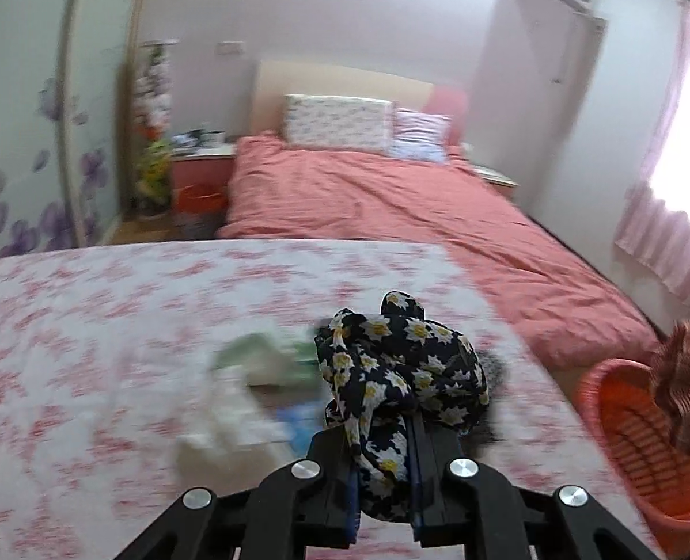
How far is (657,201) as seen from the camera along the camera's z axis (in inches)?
68.85

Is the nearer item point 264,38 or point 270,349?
point 270,349

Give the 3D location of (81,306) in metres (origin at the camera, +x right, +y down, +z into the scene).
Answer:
(-0.303, 0.021, 0.323)

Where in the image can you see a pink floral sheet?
[71,341]

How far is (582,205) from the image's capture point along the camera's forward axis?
2.498 metres

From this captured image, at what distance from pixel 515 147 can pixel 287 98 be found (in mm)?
1931

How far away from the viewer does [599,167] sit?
2291 millimetres

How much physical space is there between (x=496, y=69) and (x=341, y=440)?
2988 mm

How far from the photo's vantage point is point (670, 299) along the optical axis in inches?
66.72

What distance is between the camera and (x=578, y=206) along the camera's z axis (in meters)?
2.542

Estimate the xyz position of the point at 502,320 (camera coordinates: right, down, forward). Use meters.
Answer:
(0.195, 0.049, 0.409)

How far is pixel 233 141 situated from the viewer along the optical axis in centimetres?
212.4

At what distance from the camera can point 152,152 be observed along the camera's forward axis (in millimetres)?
1887

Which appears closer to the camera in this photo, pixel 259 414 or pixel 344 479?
pixel 344 479

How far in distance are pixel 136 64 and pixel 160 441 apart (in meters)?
2.380

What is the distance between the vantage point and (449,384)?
0.105 m

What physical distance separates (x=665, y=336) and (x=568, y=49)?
2532mm

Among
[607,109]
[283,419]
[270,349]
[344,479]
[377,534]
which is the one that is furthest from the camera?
[607,109]

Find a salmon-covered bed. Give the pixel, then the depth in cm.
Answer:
(387,197), 154.7 cm
